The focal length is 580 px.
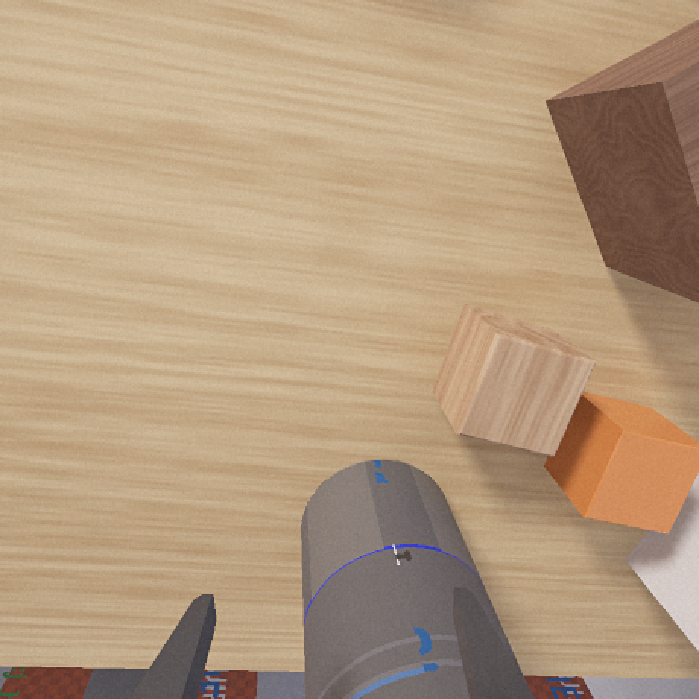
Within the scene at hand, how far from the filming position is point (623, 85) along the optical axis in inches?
5.11

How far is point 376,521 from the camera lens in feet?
0.550

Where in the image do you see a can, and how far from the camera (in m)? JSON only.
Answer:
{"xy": [385, 611], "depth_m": 0.137}

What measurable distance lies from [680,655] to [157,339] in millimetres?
252

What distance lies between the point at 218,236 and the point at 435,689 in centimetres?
12.8

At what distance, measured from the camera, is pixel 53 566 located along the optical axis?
0.674 feet

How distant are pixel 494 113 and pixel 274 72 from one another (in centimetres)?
6.6

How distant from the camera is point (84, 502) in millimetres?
198

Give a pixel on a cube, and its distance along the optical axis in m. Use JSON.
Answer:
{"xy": [511, 382], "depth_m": 0.163}

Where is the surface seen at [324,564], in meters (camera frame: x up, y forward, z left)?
(-0.060, 0.164, 0.007)

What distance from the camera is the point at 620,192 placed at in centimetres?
15.3

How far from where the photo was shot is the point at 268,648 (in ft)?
0.745

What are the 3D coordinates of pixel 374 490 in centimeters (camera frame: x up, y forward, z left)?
(-4.3, 18.2, -0.8)

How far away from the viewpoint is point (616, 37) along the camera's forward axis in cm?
16.4

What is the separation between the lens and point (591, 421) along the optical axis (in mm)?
189

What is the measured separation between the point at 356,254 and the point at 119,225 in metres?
0.071

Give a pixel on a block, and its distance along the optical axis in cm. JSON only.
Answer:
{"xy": [690, 157], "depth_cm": 12.0}
